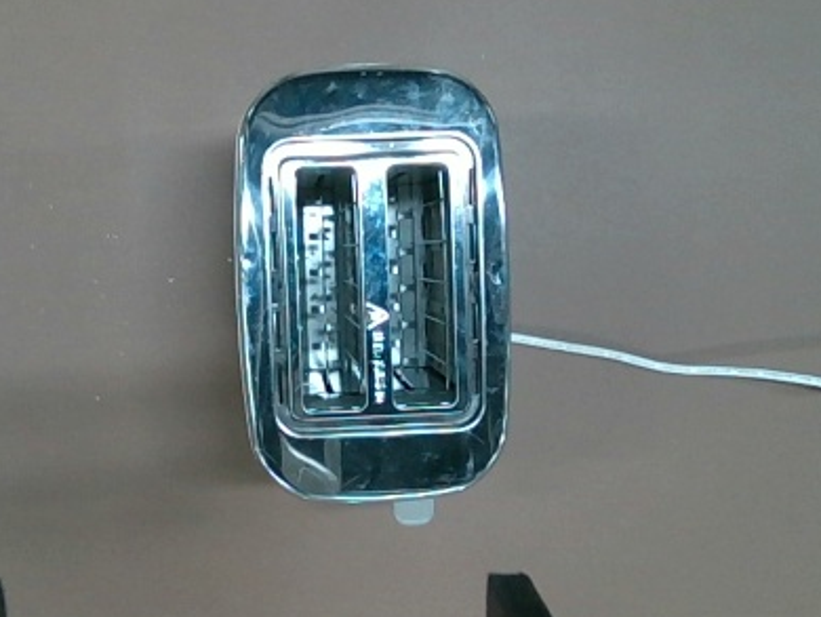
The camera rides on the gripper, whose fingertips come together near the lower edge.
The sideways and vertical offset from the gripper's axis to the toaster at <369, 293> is 5.3 centimetres to the right and 2.4 centimetres up.
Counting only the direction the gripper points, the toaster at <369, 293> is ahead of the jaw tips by 31.3 centimetres.
